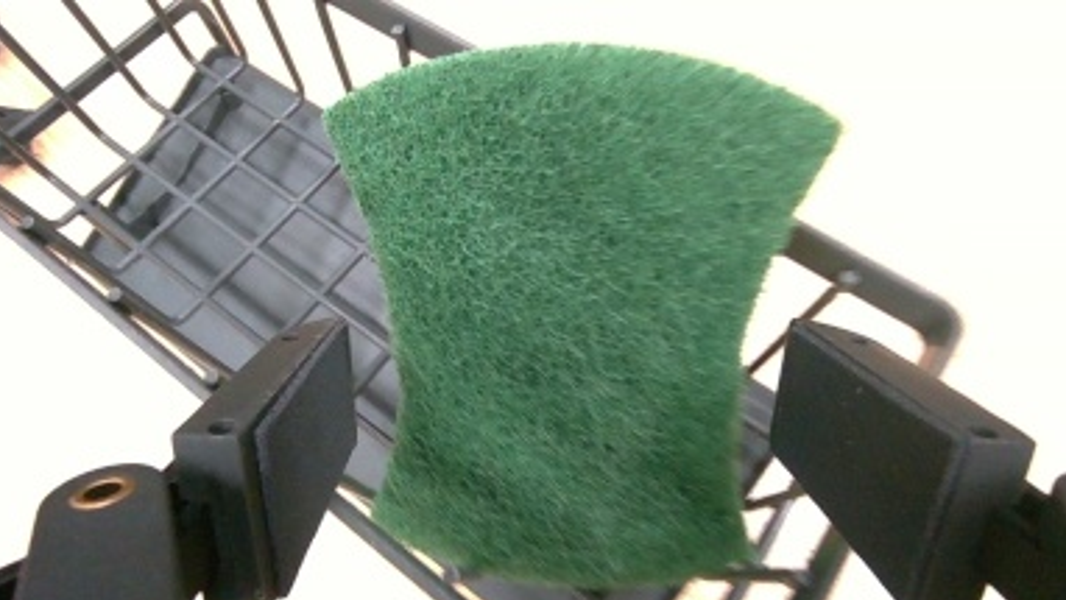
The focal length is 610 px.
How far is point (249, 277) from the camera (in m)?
0.206
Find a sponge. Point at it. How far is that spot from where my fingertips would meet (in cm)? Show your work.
Where the fingertips would meet: at (560, 369), depth ≈ 11.2 cm
Sponge: at (581, 174), depth ≈ 10.3 cm
Ahead = object depth − fingertip depth = 10.3 − 11.2 = -0.9 cm
Right of the fingertips ≈ 0.3 cm
Down from the fingertips ≈ -3.4 cm
Distance = √(ahead² + right² + down²) = √((-0.9)² + 0.3² + (-3.4)²) = 3.5 cm
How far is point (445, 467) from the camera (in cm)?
12.2
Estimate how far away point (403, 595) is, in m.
0.185
